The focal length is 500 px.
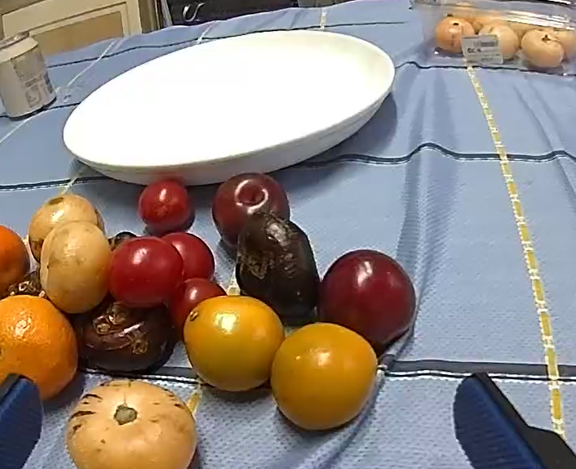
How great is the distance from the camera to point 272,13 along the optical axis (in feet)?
2.16

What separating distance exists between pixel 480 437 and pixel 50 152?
42.6 centimetres

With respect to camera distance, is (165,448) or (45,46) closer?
(165,448)

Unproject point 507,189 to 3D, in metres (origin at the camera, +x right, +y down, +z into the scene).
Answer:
(0.131, -0.026, 0.278)

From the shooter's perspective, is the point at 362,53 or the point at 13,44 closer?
the point at 362,53

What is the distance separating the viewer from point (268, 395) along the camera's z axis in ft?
0.64

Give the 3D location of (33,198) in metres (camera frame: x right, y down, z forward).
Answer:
(-0.196, -0.029, 0.352)

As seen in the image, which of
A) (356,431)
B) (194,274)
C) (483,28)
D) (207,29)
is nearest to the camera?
(356,431)

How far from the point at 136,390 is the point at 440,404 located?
0.12m

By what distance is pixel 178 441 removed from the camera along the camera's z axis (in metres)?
0.15

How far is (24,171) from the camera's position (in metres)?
0.40

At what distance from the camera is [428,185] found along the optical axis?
0.942ft

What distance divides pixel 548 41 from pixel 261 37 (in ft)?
0.92

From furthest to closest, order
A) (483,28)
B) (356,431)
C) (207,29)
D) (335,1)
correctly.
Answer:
1. (335,1)
2. (207,29)
3. (483,28)
4. (356,431)

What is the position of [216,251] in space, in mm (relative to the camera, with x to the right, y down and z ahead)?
(-39, 9, 269)

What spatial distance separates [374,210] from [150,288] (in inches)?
5.37

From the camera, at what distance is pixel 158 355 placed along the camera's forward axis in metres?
0.21

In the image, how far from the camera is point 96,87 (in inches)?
21.46

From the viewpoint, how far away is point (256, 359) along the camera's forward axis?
0.18 m

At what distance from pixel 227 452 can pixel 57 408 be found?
0.274 feet

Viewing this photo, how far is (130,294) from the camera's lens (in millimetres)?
202

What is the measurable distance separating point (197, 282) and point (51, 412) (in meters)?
0.09
